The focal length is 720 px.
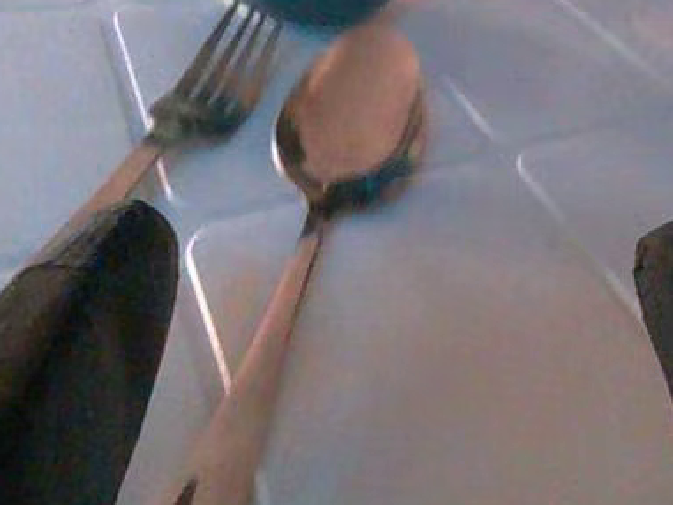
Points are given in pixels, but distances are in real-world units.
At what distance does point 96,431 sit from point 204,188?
100 millimetres

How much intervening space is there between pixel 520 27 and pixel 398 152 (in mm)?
134

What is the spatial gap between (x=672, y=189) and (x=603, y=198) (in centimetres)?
2.8

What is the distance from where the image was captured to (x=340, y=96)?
0.185m

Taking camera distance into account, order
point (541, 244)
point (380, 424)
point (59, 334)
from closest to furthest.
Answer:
point (59, 334), point (380, 424), point (541, 244)

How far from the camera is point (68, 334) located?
6.9cm

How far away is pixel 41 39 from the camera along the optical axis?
0.680ft

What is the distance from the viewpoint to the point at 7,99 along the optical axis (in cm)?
18.2

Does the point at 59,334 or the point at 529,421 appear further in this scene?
the point at 529,421

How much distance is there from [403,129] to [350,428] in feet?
0.277

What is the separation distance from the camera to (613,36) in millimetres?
298

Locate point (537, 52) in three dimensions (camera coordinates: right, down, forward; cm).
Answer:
(7.8, -7.7, 26.9)

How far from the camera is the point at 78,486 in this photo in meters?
0.073

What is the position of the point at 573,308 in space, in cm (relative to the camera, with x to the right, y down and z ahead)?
(5.6, 1.3, 16.9)

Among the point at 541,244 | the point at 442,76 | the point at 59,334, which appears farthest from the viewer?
the point at 442,76

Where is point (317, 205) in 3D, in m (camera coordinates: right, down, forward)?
(-0.005, -0.011, 0.172)

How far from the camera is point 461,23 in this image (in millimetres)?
272

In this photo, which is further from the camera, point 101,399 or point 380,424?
point 380,424

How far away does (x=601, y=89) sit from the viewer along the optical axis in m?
0.258

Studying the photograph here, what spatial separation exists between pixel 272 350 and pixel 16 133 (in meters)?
0.086

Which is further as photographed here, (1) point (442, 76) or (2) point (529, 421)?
(1) point (442, 76)

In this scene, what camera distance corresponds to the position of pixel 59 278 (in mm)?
73

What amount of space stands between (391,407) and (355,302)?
2.5cm
